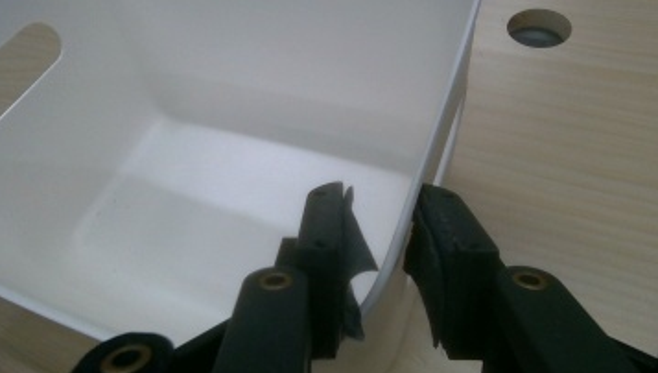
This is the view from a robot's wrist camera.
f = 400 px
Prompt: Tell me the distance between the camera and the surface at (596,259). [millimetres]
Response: The surface at (596,259) is at a depth of 221 mm.

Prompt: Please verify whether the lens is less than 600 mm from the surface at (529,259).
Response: yes

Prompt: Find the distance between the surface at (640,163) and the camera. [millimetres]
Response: Measured from the camera, the surface at (640,163) is 246 mm away.

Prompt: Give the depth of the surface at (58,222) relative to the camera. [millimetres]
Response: The range from the camera to the surface at (58,222) is 270 mm.

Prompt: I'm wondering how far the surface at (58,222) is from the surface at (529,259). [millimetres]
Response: The surface at (58,222) lies at a distance from the surface at (529,259) of about 299 mm.

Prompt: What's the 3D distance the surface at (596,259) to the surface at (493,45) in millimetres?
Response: The estimated distance from the surface at (493,45) to the surface at (596,259) is 187 mm.

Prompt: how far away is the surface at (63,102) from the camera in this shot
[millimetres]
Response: The distance between the lens and the surface at (63,102) is 262 mm.

